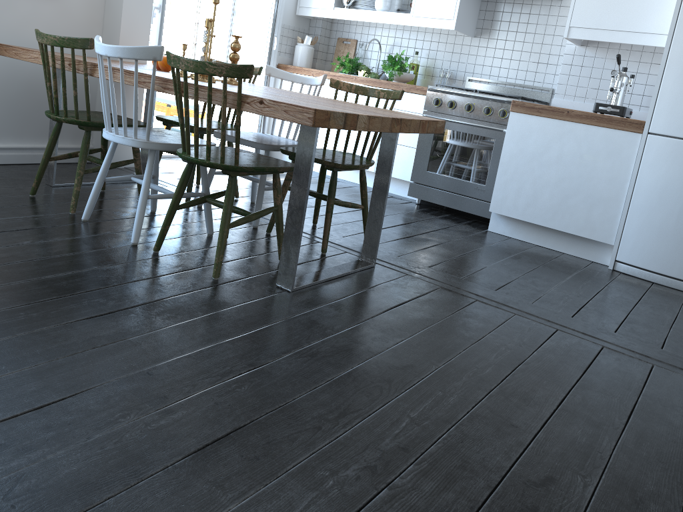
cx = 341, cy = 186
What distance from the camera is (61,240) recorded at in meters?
2.40

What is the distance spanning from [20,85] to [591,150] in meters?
3.44

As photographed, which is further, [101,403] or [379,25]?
[379,25]

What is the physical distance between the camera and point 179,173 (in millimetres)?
4164

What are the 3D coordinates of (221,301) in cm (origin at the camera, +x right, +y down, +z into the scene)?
(-42, 41, 206)

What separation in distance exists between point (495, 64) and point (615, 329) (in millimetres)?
2695

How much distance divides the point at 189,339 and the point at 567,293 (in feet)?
6.19

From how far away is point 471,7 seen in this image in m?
4.57

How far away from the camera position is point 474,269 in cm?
299

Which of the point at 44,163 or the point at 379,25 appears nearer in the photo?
the point at 44,163

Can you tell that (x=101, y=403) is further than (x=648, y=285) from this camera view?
No

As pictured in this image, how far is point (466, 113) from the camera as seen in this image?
4.12 meters

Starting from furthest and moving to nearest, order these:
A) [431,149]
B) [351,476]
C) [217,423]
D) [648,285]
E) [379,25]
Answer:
1. [379,25]
2. [431,149]
3. [648,285]
4. [217,423]
5. [351,476]

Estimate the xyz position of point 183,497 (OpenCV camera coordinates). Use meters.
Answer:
(-0.30, 0.60, 1.12)

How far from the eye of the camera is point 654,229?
329cm

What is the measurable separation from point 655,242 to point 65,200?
3189 mm

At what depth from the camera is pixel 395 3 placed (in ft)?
16.2

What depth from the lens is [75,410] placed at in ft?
4.36

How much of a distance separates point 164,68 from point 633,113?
3.04m

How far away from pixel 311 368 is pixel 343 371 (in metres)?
0.09

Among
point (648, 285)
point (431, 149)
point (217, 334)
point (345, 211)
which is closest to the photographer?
point (217, 334)

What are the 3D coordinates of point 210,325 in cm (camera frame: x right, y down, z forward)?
(-42, 44, 187)

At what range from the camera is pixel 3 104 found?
11.4 feet
